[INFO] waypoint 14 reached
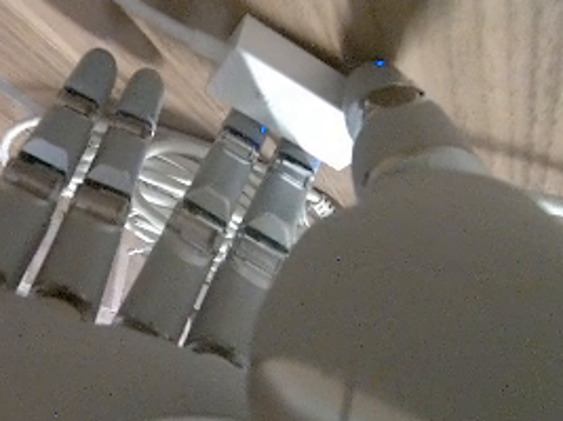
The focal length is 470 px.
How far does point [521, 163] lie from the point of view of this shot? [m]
Estimated at 0.180 meters.

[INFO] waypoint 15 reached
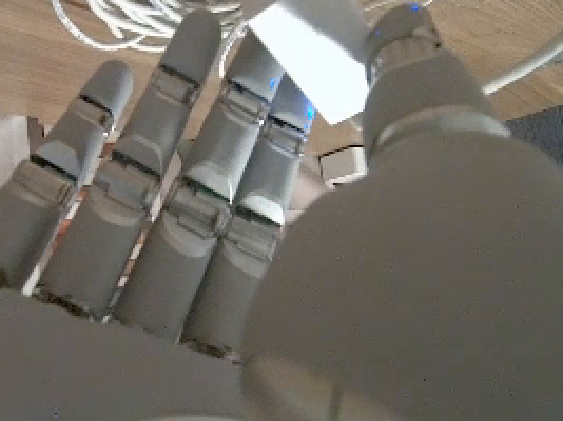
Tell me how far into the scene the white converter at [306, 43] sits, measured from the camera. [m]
Somewhere near 0.123 meters.

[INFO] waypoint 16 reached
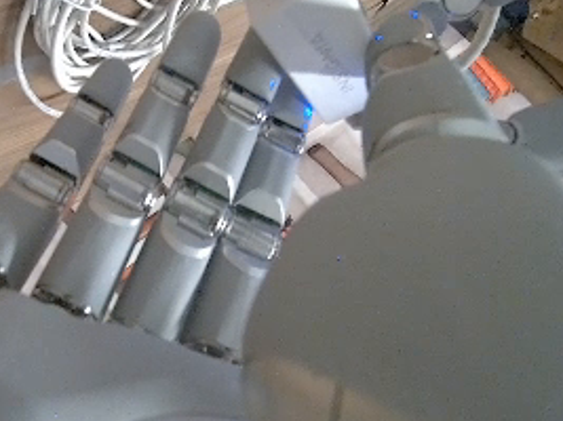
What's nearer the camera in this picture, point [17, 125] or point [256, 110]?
The closer one is point [256, 110].

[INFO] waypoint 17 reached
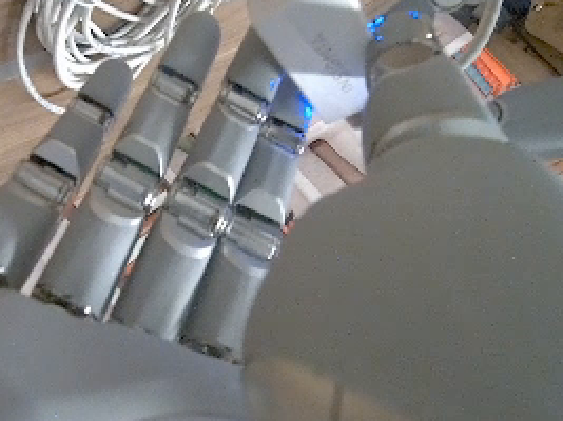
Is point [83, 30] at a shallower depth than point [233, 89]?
no

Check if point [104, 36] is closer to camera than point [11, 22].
no

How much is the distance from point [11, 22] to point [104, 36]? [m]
Best guess: 0.072 meters.

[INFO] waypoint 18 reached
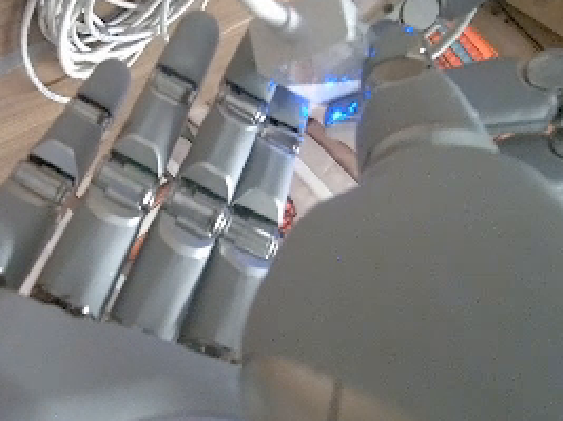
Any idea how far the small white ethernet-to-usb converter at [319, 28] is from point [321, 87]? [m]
Around 0.016 meters.

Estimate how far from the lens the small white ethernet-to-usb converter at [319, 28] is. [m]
The depth is 0.120 meters.

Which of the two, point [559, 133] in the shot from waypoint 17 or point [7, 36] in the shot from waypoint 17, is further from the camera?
Point [7, 36] in the shot from waypoint 17 lies farther out.

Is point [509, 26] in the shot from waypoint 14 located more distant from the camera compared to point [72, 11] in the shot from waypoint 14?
no

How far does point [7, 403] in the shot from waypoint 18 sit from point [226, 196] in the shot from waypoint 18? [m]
That's roughly 0.073 meters.

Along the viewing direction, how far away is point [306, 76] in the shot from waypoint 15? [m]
It's about 0.131 meters away.

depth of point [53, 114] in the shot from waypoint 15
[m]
Roughly 0.489 meters from the viewpoint.

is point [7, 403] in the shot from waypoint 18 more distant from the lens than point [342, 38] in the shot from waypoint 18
no

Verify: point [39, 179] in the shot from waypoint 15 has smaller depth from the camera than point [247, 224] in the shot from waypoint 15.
yes

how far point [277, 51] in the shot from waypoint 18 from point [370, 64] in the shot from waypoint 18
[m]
They're about 0.023 meters apart.

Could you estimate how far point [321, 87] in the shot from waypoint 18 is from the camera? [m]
Point [321, 87] in the shot from waypoint 18 sits about 0.133 meters away.

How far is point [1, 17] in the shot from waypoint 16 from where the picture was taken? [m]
Depth: 0.266 meters.

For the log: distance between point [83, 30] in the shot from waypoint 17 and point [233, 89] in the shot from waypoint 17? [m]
It's about 0.202 meters.

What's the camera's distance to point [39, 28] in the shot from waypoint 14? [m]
That's 0.165 meters.

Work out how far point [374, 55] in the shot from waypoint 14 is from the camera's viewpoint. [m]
I'd estimate 0.142 meters.

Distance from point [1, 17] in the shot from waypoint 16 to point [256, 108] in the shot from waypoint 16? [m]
~0.230 meters

